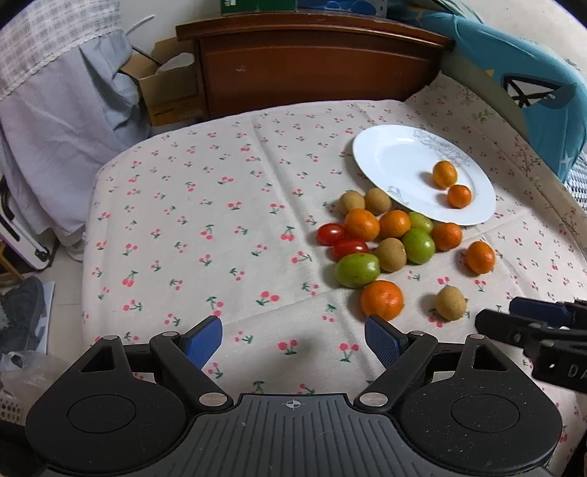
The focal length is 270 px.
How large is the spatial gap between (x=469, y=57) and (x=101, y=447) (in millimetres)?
604

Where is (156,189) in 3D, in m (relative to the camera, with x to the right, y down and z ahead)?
(-0.162, -0.075, 0.286)

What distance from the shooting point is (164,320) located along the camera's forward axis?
19.8 cm

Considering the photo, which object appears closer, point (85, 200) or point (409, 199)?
point (409, 199)

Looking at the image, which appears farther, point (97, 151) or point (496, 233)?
point (97, 151)

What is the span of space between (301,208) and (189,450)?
0.808ft

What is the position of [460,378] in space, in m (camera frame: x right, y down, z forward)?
(0.047, 0.036, 0.062)

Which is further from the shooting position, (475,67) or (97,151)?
(97,151)

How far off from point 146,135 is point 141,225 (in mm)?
423

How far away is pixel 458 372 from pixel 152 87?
64.6cm

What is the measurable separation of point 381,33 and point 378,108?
0.14 meters

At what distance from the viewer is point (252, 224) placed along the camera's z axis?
0.847ft

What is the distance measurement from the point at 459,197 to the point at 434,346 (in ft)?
0.81

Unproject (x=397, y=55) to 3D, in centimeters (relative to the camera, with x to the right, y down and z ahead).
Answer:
(18.7, -36.0, 37.9)

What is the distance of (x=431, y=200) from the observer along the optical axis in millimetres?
286

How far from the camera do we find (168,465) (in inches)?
1.44

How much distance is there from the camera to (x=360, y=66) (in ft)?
1.30

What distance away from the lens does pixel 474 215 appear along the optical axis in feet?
0.87

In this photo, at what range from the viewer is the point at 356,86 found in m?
0.43

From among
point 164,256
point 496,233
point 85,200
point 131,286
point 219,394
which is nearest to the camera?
point 219,394

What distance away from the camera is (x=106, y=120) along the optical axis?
1.345ft

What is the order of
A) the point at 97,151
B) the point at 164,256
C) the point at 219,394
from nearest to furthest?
the point at 219,394, the point at 164,256, the point at 97,151

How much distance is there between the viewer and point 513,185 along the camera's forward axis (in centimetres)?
31.9
